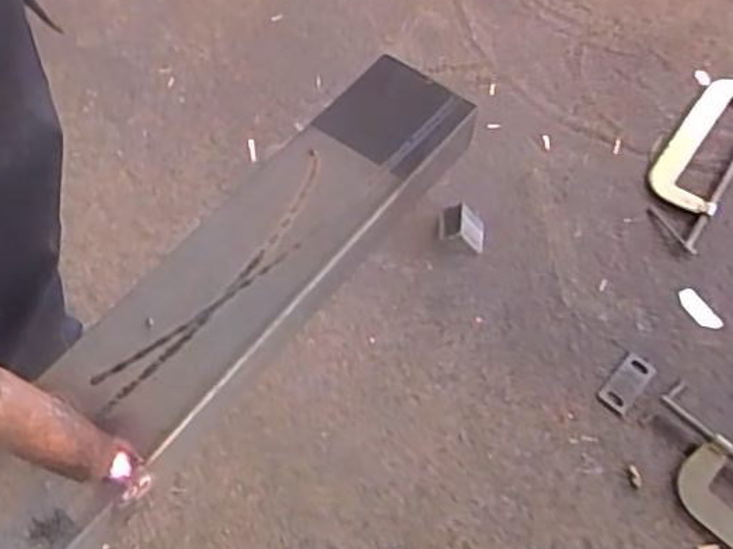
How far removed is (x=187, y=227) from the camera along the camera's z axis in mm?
1187

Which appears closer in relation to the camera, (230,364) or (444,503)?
(230,364)

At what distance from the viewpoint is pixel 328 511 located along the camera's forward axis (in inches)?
39.87

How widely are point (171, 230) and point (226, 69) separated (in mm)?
353

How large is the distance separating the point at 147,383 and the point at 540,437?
0.944m

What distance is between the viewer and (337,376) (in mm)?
1105

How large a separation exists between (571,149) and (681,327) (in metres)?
0.364

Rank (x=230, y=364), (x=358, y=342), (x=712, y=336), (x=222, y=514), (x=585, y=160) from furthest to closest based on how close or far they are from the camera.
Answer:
(x=585, y=160) → (x=712, y=336) → (x=358, y=342) → (x=222, y=514) → (x=230, y=364)

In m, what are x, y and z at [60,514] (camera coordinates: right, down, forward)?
(-0.092, 0.072, 0.235)

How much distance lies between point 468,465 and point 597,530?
0.176 m

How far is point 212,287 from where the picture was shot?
27.7cm

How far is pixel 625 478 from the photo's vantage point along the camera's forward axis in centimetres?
112.7

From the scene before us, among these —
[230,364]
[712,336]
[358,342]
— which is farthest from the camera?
[712,336]

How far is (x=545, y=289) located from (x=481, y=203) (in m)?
0.176

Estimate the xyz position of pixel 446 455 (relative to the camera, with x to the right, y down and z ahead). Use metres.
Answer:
(0.100, 0.234, 1.076)

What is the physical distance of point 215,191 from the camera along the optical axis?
1209mm

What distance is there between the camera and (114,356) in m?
0.260

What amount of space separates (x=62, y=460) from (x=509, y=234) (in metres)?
1.145

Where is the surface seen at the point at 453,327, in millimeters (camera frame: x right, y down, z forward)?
(122, 73, 1179)

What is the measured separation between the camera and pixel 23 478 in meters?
0.238

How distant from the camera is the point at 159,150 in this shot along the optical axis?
4.082 feet

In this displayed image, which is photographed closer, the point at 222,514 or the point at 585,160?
the point at 222,514

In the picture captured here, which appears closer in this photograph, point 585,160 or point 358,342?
point 358,342
